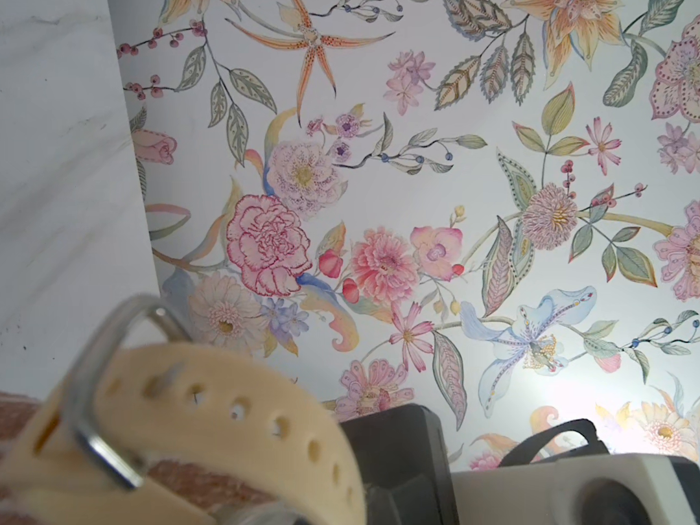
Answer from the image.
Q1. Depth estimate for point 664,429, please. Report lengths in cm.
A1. About 72.7 cm.

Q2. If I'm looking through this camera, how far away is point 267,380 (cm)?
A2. About 7.2 cm.

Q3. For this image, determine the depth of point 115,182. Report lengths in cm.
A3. About 56.2 cm.

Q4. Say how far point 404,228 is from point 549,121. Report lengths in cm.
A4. About 29.2 cm.

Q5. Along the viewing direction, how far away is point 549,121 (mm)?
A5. About 706 mm.

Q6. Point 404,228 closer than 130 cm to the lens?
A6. Yep.

